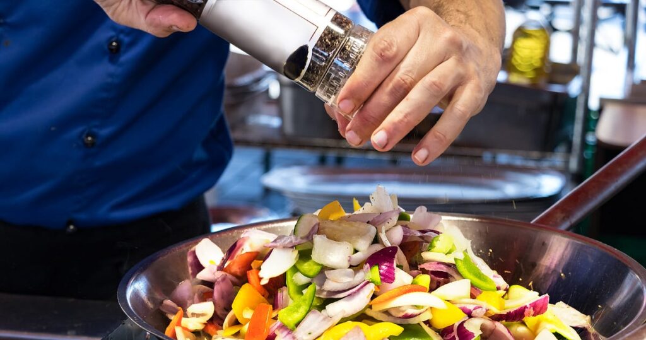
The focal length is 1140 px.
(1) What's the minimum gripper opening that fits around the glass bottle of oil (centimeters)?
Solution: approximately 9.0 cm
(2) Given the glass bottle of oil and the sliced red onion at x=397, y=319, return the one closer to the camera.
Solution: the sliced red onion
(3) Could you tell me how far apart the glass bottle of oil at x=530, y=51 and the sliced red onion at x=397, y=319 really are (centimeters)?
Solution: approximately 181.3 cm
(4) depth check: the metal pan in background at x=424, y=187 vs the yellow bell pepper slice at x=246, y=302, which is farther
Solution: the metal pan in background
